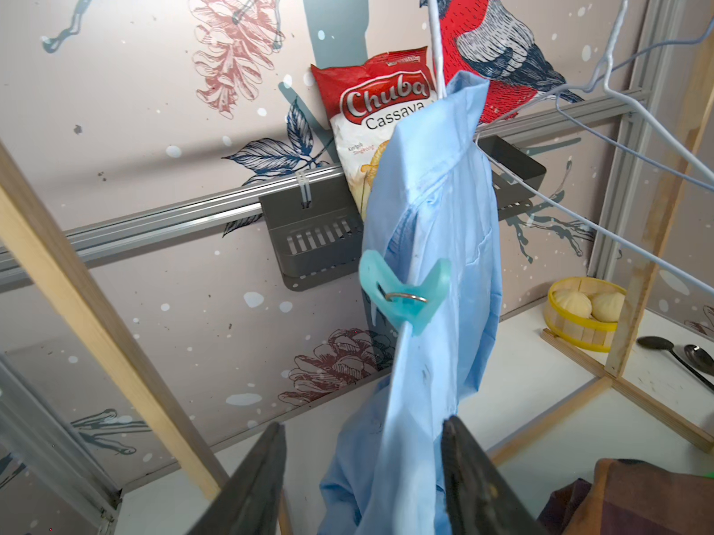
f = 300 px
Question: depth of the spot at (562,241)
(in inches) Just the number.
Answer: 31.0

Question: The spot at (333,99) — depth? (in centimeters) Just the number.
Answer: 41.3

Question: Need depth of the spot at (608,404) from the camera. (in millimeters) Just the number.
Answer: 525

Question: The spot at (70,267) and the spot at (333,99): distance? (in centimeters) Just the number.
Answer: 35.6

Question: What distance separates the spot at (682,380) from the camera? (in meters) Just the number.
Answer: 0.537

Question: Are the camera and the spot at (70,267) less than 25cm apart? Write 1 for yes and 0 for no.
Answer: 1

